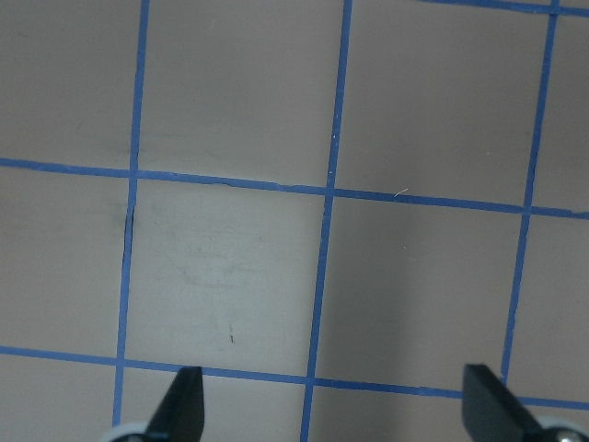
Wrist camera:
Depth reading at the spot at pixel (480, 236)?
Options: 51.9 cm | 5.7 cm | 11.9 cm | 24.9 cm
51.9 cm
Distance of the spot at pixel (560, 35) relative to the spot at pixel (480, 236)?
Options: 25.4 cm | 13.6 cm
25.4 cm
Could you estimate how far the spot at pixel (504, 367) is from the camera?
Options: 25.1 cm | 52.9 cm
52.9 cm
Estimate depth: the spot at pixel (560, 35).
Options: 5.2 cm | 11.0 cm | 50.1 cm | 23.5 cm
50.1 cm
The spot at pixel (444, 60) — depth?
Options: 108.3 cm | 50.5 cm
50.5 cm
Estimate the real-world distance between the spot at pixel (444, 60) and the spot at pixel (536, 138).
Options: 14.5 cm | 9.8 cm
14.5 cm
Compute the norm of the vector from the spot at pixel (490, 186) to the spot at pixel (504, 367).
Options: 40.7 cm | 73.0 cm | 130.9 cm | 22.7 cm
22.7 cm
